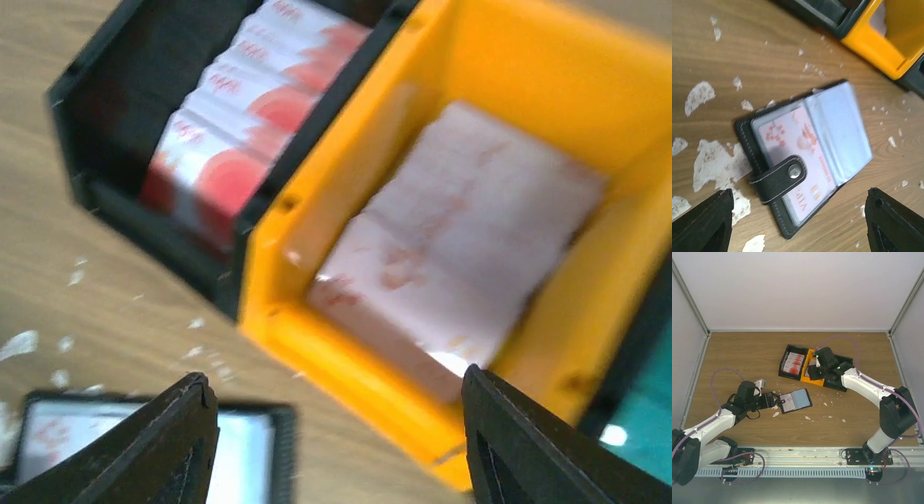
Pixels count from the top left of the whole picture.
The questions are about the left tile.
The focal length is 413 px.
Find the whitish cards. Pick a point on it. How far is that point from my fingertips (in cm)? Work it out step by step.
Where the fingertips would meet: pixel (339, 395), depth ≈ 9.6 cm
Whitish cards: pixel (462, 252), depth ≈ 19.6 cm
Forward = object depth - fingertip depth = 19.6 - 9.6 = 10.0 cm
Right of the fingertips ≈ 5.9 cm
Down from the fingertips ≈ -3.3 cm
Distance = sqrt(forward^2 + right^2 + down^2) = sqrt(10.0^2 + 5.9^2 + (-3.3)^2) = 12.1 cm
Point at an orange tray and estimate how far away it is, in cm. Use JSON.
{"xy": [345, 348], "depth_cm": 17.3}
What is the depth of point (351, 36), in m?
0.229
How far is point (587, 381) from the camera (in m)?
0.125
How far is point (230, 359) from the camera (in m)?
0.222
